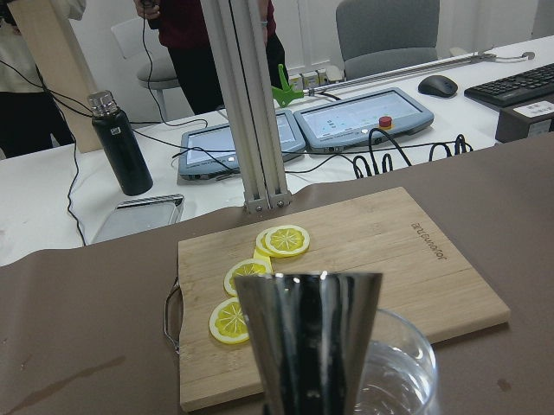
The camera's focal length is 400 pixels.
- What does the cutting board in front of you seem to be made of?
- Wood, possibly bamboo
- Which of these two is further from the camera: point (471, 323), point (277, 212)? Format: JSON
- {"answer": "point (277, 212)"}
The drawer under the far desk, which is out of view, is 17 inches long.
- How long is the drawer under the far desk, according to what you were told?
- 17 inches
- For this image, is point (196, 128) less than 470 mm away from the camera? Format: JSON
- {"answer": false}
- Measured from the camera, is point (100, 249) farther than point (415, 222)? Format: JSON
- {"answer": true}
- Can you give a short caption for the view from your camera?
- Cutting board with lemon slices on a table
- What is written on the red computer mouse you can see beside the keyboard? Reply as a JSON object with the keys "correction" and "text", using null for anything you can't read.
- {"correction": "The computer mouse is black, not red.", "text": null}
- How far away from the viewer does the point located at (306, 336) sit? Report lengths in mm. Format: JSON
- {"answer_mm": 106}
